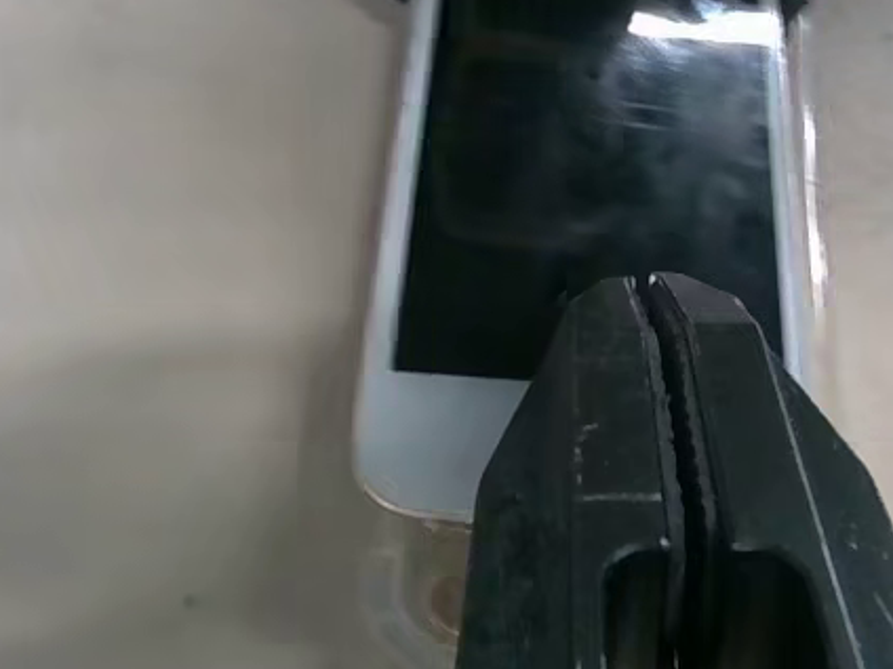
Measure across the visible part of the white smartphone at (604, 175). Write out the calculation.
True size ≈ 5.7 cm
Opposite edges: (392, 147), (801, 201)
Apparent size = sqrt((801 - 392)^2 + (201 - 147)^2) = 413 px
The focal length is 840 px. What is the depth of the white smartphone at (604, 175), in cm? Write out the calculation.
Distance = focal length * true size / apparent size = 840 * 5.7 / 413 = 11.6 cm
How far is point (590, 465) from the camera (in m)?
0.063
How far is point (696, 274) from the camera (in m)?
0.109
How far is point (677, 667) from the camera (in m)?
0.065
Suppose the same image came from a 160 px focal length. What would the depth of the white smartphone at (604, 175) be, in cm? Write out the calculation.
Distance = focal length * true size / apparent size = 160 * 5.7 / 413 = 2.2 cm
